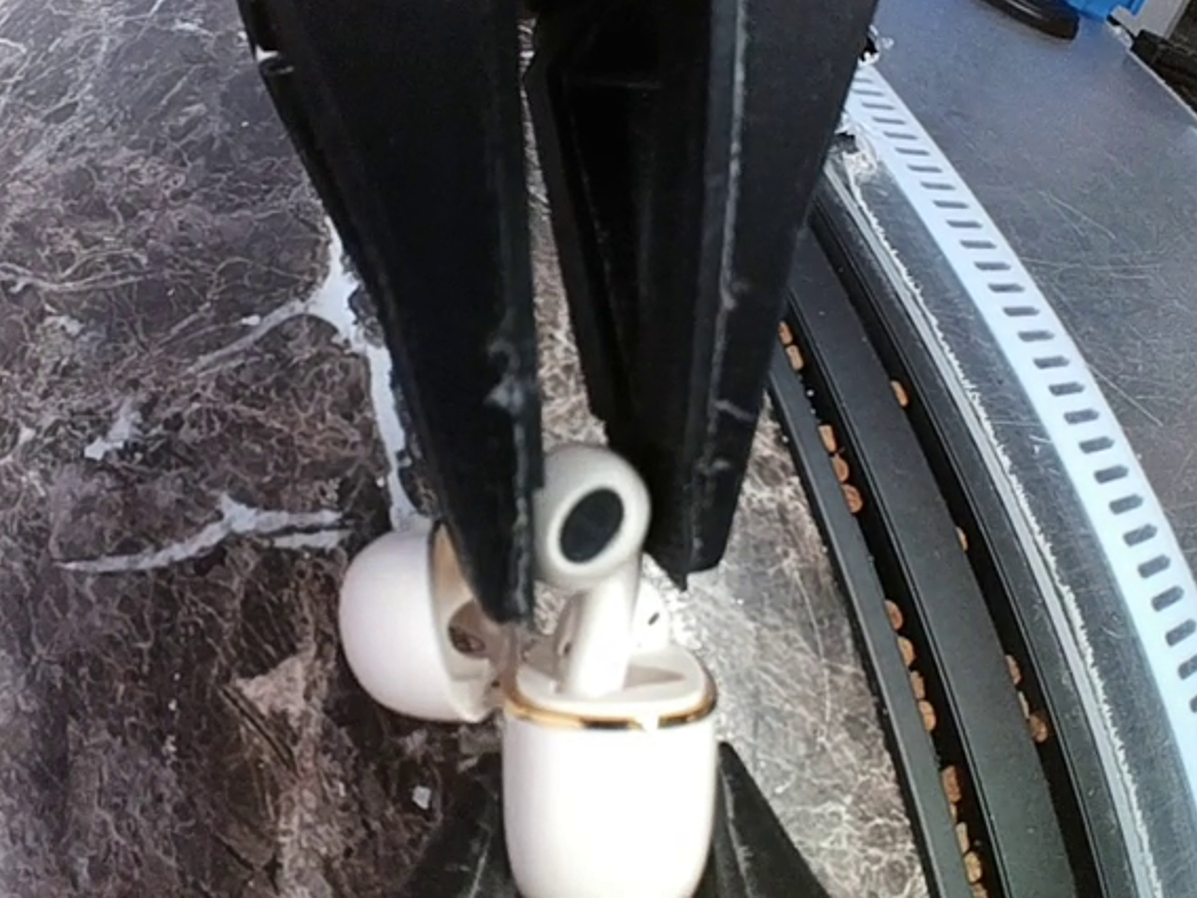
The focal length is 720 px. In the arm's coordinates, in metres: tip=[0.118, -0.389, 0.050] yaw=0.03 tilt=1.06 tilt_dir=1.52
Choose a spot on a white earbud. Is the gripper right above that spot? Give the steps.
White earbud: at (593, 506)
Where the gripper would land: (609, 778)
Error right in the picture ≈ -0.008 m
Error up in the picture ≈ 0.018 m
Picture right, in the arm's axes = (cos(yaw), sin(yaw)) = (cos(0.03), sin(0.03)) = (1.000, 0.030)
Picture up, in the arm's axes = (-sin(yaw), cos(yaw)) = (-0.030, 1.000)
Move = error right · picture right + error up · picture up = -0.008 · (1.000, 0.030) + 0.018 · (-0.030, 1.000) = (-0.009, 0.018) m
Target = tip + move = (0.118, -0.389) + (-0.009, 0.018) = (0.109, -0.371) m
Distance to move = √((-0.009)² + 0.018²) = 0.02012 m
Lined up (within 0.02 m)? 0.02012 ≥ 0.02, so no
